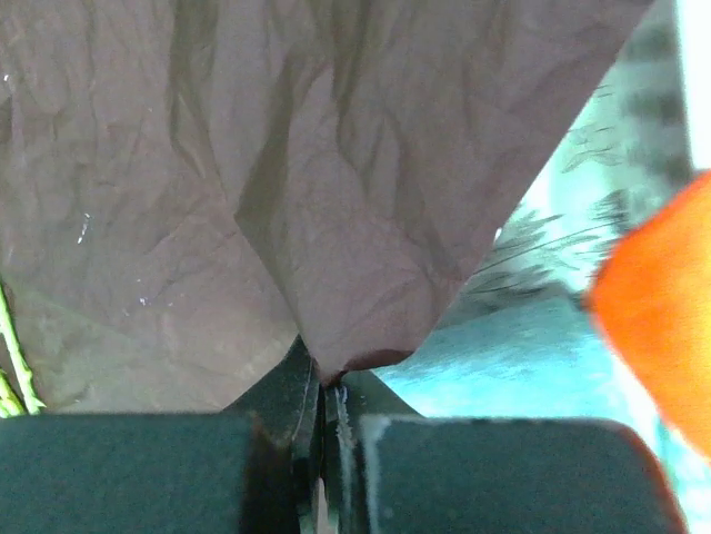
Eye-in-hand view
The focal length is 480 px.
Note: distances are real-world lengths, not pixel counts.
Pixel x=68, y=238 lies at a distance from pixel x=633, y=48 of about 0.229 m.
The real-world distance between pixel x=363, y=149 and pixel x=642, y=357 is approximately 0.110 m.
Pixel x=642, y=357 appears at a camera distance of 0.108 m.
